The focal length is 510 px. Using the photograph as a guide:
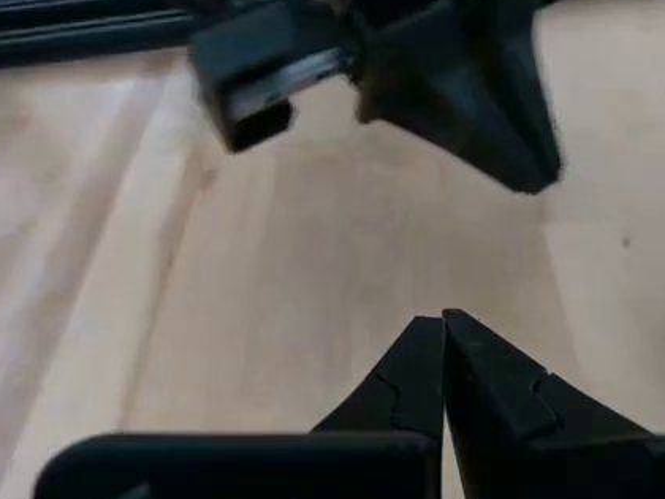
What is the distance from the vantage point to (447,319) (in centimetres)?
9.8

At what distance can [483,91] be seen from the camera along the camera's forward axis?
0.177 meters

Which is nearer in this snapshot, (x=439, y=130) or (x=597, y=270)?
(x=439, y=130)

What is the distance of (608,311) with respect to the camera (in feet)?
0.693

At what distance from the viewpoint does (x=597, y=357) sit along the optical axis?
0.658 feet

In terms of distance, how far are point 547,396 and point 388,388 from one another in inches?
0.82

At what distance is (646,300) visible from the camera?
210 millimetres

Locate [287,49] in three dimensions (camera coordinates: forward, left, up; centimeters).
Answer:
(15.5, 1.3, 6.0)

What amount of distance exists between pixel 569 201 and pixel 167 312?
0.683 ft

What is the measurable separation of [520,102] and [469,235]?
8.9 cm

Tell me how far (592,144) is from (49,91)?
1.269 ft

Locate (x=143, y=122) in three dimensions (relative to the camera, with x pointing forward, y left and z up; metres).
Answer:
(0.362, 0.126, 0.086)

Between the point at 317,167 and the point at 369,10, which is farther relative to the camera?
the point at 317,167

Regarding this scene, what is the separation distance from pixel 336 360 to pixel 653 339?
13.4 centimetres

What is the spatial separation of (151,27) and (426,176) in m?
0.263

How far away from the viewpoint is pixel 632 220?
0.236m

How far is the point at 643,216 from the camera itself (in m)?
0.236

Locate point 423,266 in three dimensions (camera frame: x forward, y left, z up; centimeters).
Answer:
(24.6, -4.5, -0.8)

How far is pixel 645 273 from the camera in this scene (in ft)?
0.715

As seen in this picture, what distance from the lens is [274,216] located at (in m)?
0.285

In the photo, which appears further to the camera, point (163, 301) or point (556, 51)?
point (556, 51)

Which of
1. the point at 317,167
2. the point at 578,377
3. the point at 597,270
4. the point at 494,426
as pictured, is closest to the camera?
the point at 494,426

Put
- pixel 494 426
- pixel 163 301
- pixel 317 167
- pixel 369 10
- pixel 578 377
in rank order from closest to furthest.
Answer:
pixel 494 426 → pixel 369 10 → pixel 578 377 → pixel 163 301 → pixel 317 167
